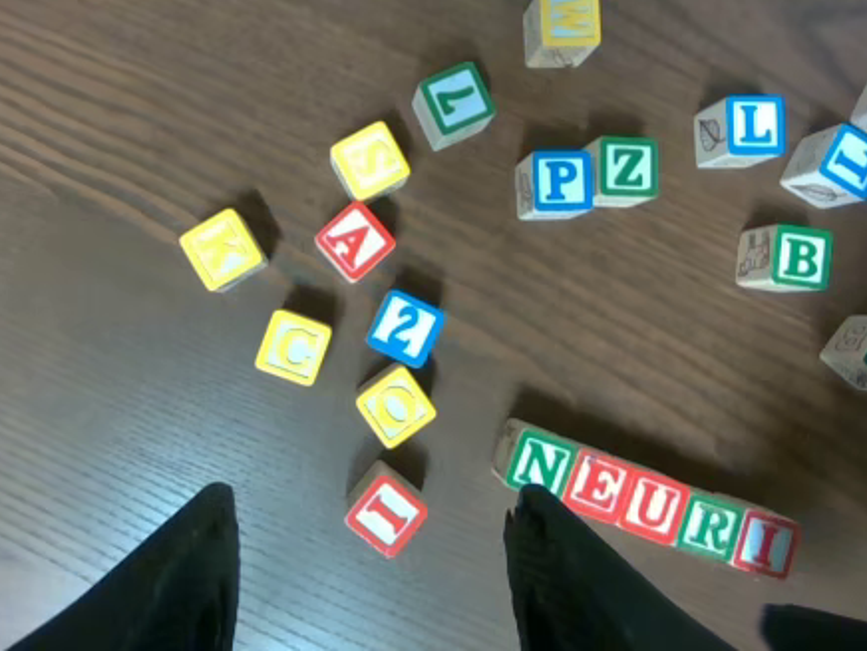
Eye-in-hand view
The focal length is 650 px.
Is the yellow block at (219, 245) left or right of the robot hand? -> It's left for the yellow block at (219, 245).
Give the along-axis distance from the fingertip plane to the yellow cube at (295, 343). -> 19.7 cm.
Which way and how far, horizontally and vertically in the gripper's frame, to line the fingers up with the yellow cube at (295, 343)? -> The in-plane displacement from the gripper axis to the yellow cube at (295, 343) amounts to 3.5 cm left and 8.6 cm down.
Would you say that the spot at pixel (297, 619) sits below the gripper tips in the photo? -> Yes.
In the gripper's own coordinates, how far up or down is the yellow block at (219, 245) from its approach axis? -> The gripper's vertical error to the yellow block at (219, 245), expressed in its own frame, is 4.4 cm down.
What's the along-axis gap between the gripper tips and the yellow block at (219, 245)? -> The yellow block at (219, 245): 21.7 cm.
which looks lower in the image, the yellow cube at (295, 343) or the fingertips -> The fingertips are lower in the image.
